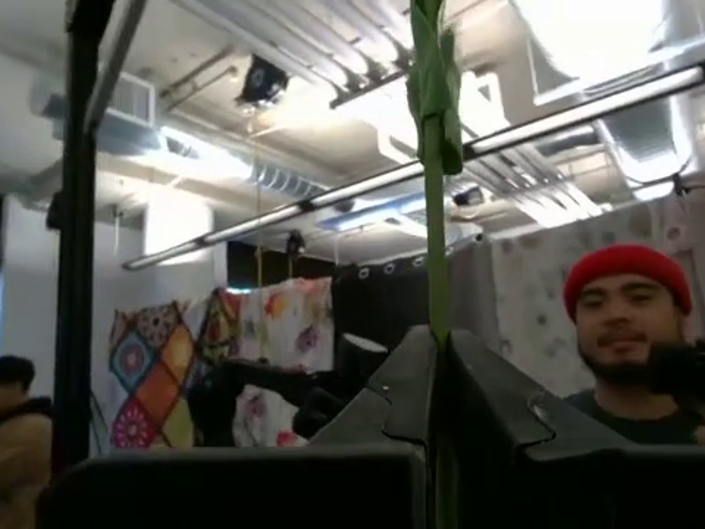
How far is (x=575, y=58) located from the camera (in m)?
2.207

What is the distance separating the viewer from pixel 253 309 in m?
2.817

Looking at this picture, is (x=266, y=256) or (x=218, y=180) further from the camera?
(x=266, y=256)

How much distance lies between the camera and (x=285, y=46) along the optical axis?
2.196 metres

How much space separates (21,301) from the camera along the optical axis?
164.28 inches

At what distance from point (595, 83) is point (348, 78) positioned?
4.060 feet

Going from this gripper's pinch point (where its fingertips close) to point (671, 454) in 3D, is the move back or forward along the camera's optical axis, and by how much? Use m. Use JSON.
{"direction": "back", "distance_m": 0.075}

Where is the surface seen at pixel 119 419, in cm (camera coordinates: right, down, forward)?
(-157.0, 105.4, 335.7)

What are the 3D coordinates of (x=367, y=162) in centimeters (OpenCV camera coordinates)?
(13.7, -84.7, 396.7)

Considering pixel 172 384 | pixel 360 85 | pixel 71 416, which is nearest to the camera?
pixel 71 416

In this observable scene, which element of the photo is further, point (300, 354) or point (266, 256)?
point (266, 256)

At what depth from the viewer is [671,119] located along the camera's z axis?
7.976 feet

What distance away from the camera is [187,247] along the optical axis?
3968mm

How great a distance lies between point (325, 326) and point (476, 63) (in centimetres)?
180.1

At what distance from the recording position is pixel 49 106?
9.292 ft

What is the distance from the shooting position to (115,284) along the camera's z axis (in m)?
4.353

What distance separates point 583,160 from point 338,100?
2.250 metres

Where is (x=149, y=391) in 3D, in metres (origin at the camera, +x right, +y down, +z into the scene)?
(-1.313, 0.828, 3.206)

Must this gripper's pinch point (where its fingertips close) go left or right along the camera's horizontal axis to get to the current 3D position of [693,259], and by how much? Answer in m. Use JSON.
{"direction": "right", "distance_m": 1.044}

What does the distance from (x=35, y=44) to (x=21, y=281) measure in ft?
7.356

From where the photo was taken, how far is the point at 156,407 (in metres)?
3.145

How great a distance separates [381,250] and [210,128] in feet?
7.384

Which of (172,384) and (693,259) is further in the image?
(172,384)

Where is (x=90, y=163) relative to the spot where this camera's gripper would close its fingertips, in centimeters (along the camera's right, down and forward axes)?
(-41.8, -17.4, 65.5)

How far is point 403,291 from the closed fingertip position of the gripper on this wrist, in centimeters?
223.6

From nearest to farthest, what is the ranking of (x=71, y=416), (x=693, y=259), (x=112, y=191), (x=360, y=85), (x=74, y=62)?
(x=71, y=416) → (x=74, y=62) → (x=693, y=259) → (x=360, y=85) → (x=112, y=191)

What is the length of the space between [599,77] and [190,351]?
2.782 m
